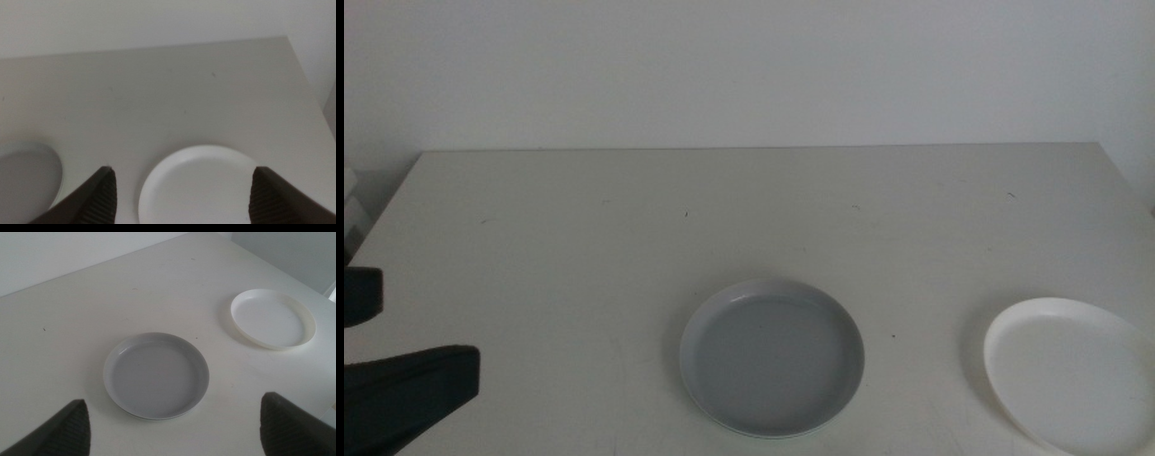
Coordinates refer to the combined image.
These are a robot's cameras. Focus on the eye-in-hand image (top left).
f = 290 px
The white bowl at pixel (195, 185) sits 11.7 inches from the gripper's fingertips.
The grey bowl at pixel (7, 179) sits 16.6 inches from the gripper's fingertips.
